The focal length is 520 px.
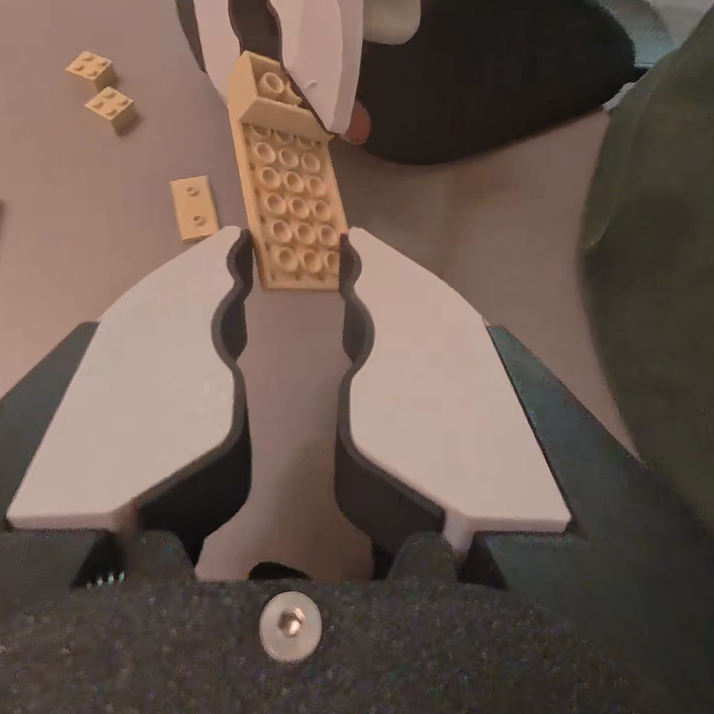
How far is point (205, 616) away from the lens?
5.3cm

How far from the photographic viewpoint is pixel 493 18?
266 mm

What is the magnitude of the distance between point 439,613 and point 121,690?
0.03m

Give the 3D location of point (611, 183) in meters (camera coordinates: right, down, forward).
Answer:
(0.110, -0.079, 0.232)

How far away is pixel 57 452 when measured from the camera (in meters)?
0.07

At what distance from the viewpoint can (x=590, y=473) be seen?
76 mm

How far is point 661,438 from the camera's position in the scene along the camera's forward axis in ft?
0.67

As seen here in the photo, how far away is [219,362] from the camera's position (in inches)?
3.29

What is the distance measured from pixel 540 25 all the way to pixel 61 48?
26.1cm

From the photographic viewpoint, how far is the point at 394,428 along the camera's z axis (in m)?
0.08

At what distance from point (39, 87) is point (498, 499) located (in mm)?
278

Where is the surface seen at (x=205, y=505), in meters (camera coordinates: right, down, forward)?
(-0.021, 0.019, 0.072)

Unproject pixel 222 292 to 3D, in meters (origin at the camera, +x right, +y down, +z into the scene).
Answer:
(-0.027, -0.013, 0.098)

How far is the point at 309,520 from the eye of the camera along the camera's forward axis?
0.19 m

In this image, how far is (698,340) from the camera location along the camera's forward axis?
19.7 centimetres
